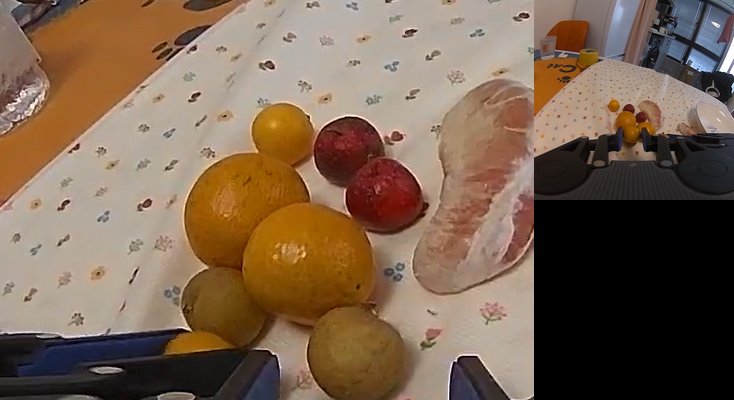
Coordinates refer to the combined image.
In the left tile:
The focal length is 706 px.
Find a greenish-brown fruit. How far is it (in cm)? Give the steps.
Pixel: (356, 354)
Opposite edges: (317, 323), (395, 391)
Size in the image = √((395 - 317)² + (391 - 323)²) = 103 px
Real size ≈ 2.8 cm
Depth = focal length × real size / size in the image = 706 × 2.8 / 103 = 19.2 cm
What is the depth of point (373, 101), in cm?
29.9
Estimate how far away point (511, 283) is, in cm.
20.3
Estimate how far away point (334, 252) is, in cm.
19.9
